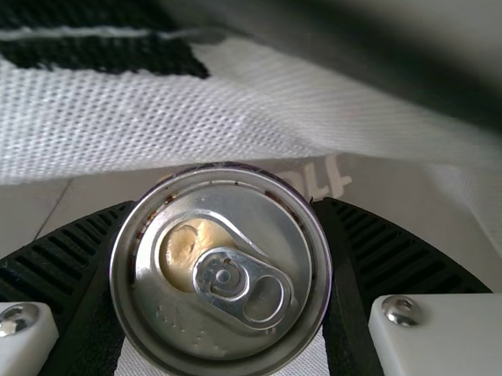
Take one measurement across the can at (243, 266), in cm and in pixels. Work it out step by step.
Physical size ≈ 5.4 cm
Edge pixels: (116, 312), (325, 238)
Apparent size = √((325 − 116)² + (312 − 238)²) = 222 px
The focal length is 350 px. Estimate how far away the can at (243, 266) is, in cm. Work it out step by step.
Distance = focal length × physical size / apparent size = 350 × 5.4 / 222 = 8.5 cm
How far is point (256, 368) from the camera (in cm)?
8.3
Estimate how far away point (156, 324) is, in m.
0.085
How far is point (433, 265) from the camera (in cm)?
8.2
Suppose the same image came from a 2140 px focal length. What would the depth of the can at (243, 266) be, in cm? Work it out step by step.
Distance = focal length × physical size / apparent size = 2140 × 5.4 / 222 = 52.1 cm
